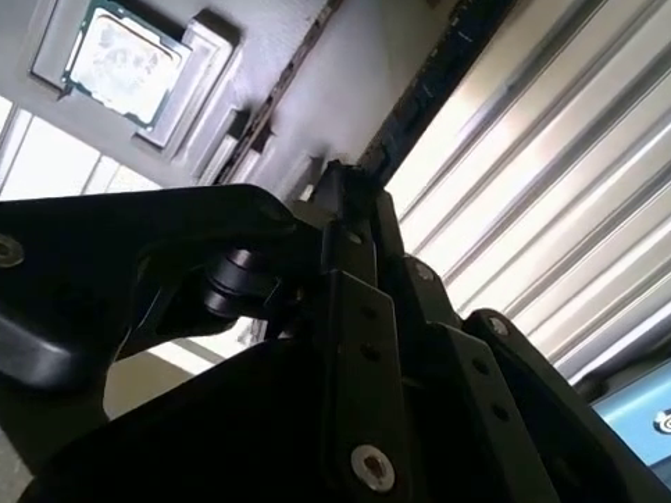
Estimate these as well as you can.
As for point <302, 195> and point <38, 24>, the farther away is point <302, 195>.
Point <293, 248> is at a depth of 110mm.
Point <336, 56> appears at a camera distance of 204mm.
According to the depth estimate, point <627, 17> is 199mm from the camera.
